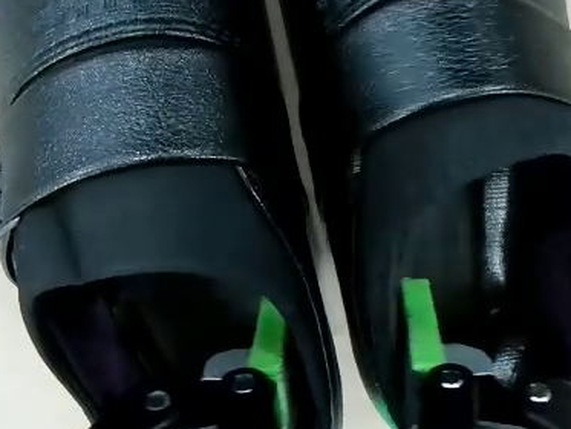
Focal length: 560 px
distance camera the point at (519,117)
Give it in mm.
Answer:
94
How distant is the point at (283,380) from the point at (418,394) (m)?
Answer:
0.027
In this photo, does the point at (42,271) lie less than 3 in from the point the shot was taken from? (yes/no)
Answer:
No
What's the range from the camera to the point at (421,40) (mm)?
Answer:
97
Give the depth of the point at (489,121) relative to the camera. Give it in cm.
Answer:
9.4
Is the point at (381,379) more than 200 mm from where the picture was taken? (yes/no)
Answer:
No
